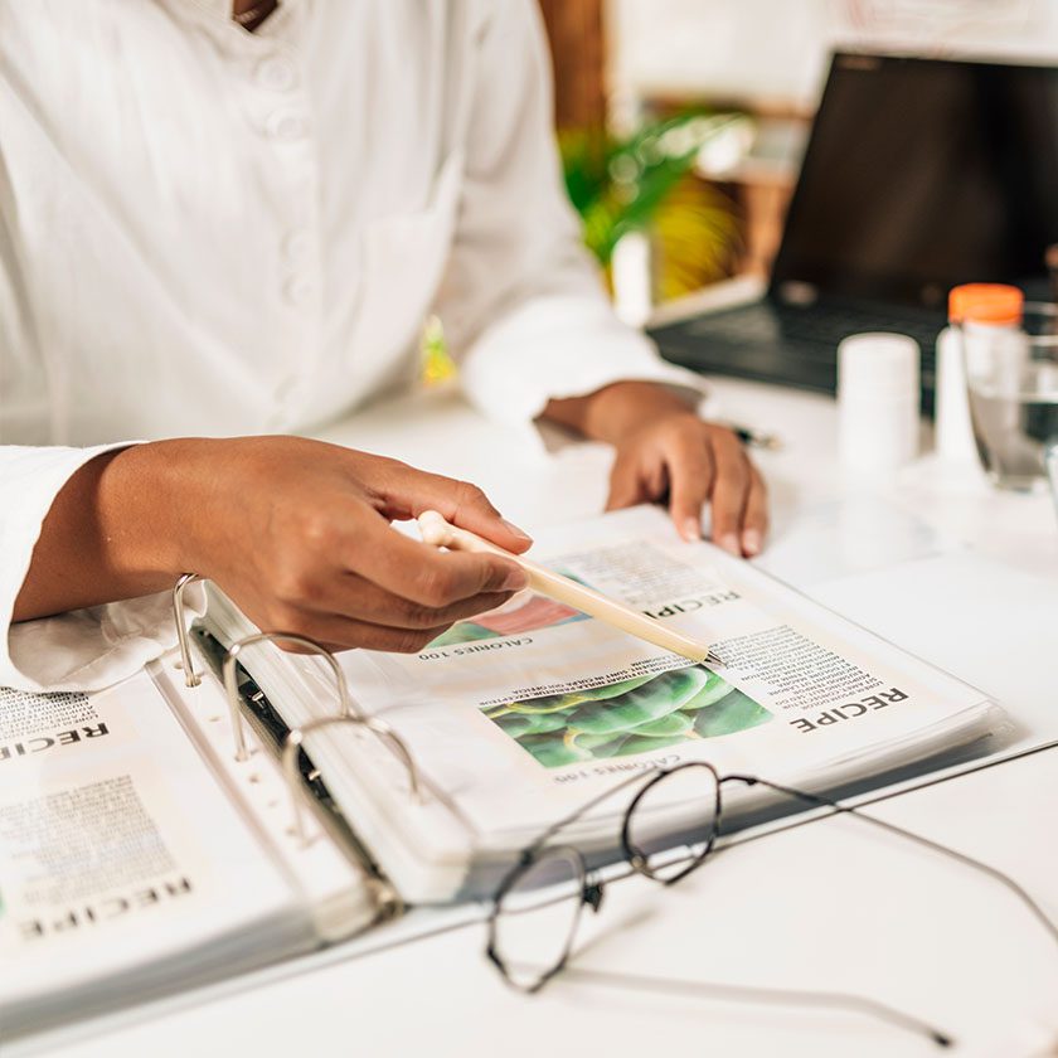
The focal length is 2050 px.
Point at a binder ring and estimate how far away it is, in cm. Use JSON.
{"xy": [333, 722], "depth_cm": 71.5}
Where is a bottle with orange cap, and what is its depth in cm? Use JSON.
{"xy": [959, 344], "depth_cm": 107.8}
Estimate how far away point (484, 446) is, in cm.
117.9
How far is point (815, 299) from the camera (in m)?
1.423
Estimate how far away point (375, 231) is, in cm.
114.6
